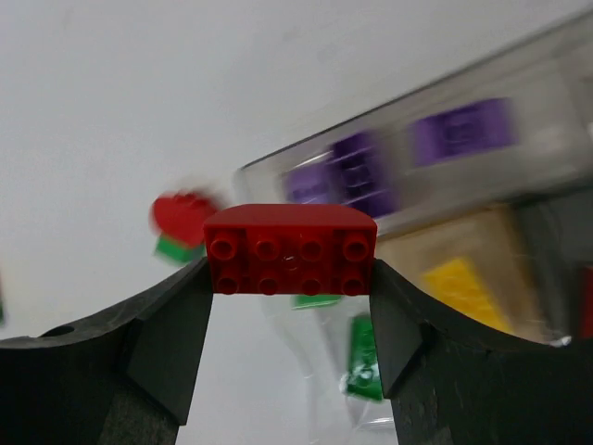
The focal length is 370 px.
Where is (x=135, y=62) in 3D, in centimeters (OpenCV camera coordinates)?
(-17.2, -16.0, 36.7)

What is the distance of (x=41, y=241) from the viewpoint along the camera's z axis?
1.465 feet

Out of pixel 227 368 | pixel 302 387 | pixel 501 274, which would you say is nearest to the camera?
pixel 501 274

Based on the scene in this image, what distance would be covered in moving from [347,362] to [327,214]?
0.614ft

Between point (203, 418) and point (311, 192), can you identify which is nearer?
point (311, 192)

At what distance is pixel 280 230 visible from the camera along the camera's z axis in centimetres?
12.9

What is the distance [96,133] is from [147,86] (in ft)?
0.285

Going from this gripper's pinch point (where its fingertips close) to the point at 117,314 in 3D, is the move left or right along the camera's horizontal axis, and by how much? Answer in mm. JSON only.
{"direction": "left", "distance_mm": 40}

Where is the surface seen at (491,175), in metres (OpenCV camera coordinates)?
(0.130, -0.031, 0.252)

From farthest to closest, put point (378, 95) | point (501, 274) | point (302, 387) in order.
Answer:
point (302, 387)
point (378, 95)
point (501, 274)

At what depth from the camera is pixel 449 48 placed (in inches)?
10.07

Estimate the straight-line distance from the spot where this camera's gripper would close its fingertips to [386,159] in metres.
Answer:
0.161

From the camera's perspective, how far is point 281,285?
0.138 m

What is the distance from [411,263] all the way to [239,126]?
0.621 ft

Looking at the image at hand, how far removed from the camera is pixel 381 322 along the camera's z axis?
119mm

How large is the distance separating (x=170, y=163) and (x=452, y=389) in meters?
0.348

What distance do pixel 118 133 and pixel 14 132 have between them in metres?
0.180

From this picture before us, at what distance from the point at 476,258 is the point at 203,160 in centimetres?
24.9

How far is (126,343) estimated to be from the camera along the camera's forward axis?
0.077 m

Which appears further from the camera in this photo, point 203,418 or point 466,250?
point 203,418

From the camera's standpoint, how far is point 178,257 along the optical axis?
325 mm

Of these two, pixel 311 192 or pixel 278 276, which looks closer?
pixel 278 276

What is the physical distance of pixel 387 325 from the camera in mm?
109

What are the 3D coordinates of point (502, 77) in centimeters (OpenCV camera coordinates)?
(13.4, -9.7, 24.4)

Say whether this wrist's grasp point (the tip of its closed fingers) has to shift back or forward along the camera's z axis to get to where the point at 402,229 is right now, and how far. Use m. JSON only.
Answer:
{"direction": "forward", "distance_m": 0.129}

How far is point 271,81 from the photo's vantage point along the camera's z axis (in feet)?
1.020

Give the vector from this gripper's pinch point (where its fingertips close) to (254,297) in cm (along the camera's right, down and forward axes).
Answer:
(-4.0, 5.2, 18.5)
